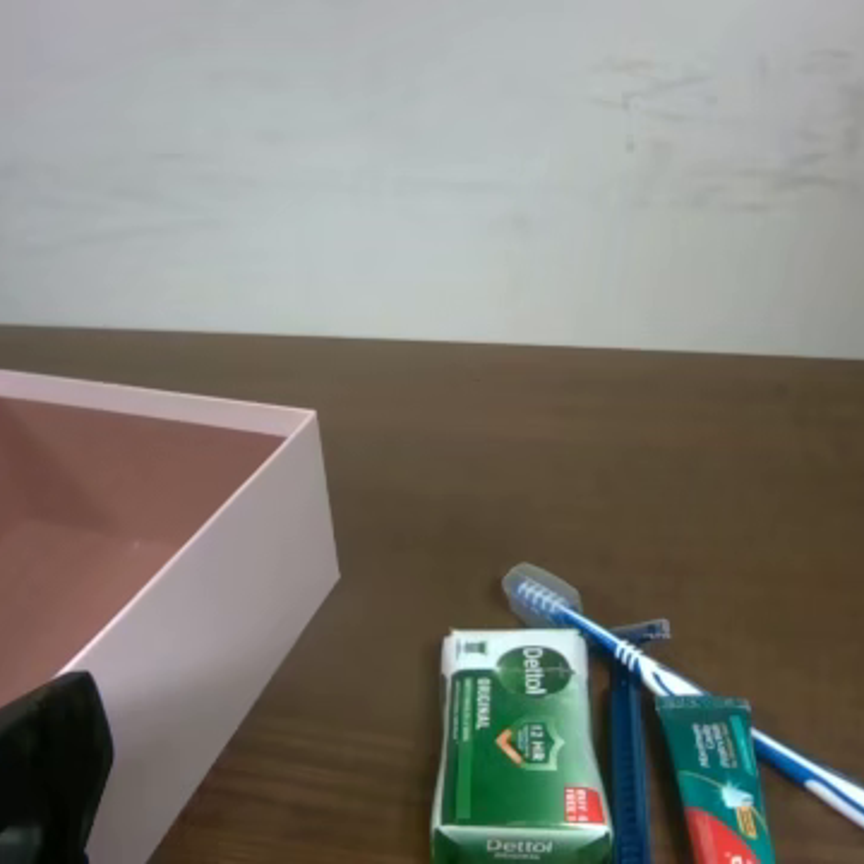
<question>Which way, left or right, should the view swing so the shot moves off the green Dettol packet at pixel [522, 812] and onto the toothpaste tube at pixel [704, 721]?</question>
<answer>right</answer>
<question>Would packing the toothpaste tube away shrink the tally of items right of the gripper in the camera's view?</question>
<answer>yes</answer>
